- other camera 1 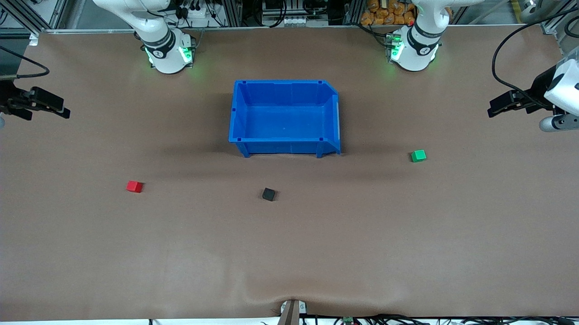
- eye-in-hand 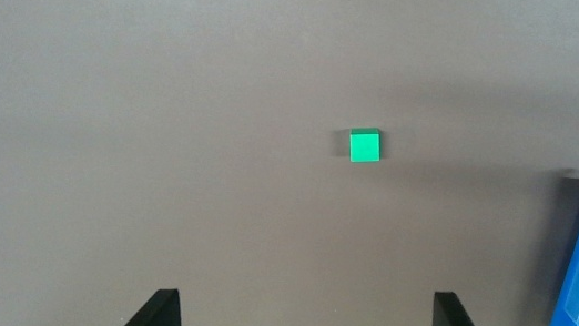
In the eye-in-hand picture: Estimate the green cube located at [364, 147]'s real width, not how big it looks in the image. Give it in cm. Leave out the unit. 3.6
